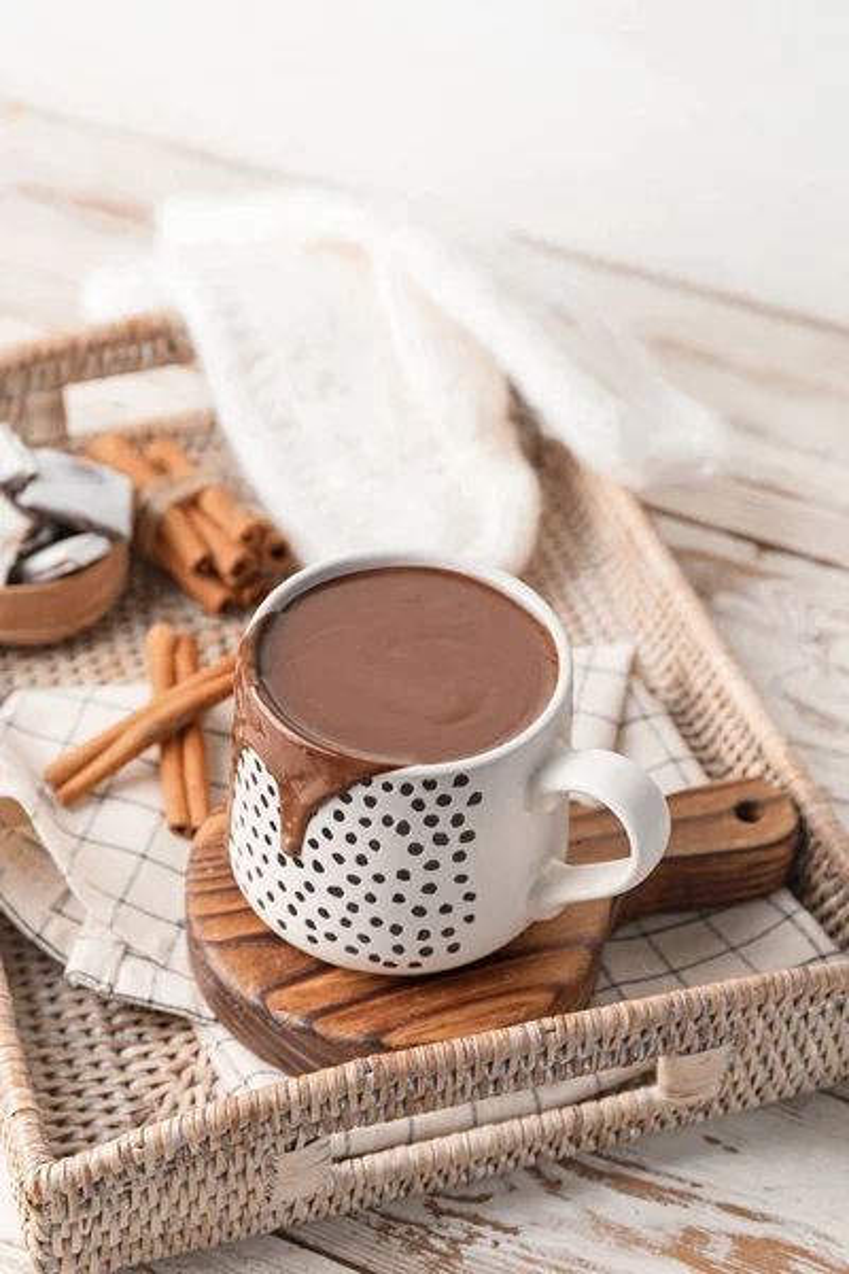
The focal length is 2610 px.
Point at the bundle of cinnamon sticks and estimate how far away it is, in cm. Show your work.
Location: (196, 525)
Edges: (105, 434), (264, 595)
Span in the image = sqrt((264 - 105)**2 + (595 - 434)**2) = 226 px
Real span ~ 7.7 cm
Distance from the camera = focal length * real span / span in the image = 2610 * 7.7 / 226 = 88.9 cm
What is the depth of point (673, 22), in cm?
106.6
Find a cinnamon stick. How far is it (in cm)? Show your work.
Location: (172, 746)
Edges: (160, 625), (179, 833)
Span in the image = sqrt((179 - 160)**2 + (833 - 625)**2) = 209 px
Real span ~ 6.7 cm
Distance from the camera = focal length * real span / span in the image = 2610 * 6.7 / 209 = 83.7 cm
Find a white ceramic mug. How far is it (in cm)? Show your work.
Location: (438, 831)
Edges: (243, 886), (646, 776)
Span in the image = sqrt((646 - 243)**2 + (886 - 776)**2) = 418 px
Real span ~ 11.1 cm
Distance from the camera = focal length * real span / span in the image = 2610 * 11.1 / 418 = 69.3 cm
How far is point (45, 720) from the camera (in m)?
0.81
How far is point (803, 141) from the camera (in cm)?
107.1
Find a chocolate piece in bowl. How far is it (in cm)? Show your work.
Location: (79, 493)
Edges: (35, 476), (132, 514)
Span in the image = sqrt((132 - 35)**2 + (514 - 476)**2) = 104 px
Real span ~ 3.4 cm
Distance from the camera = focal length * real span / span in the image = 2610 * 3.4 / 104 = 85.3 cm
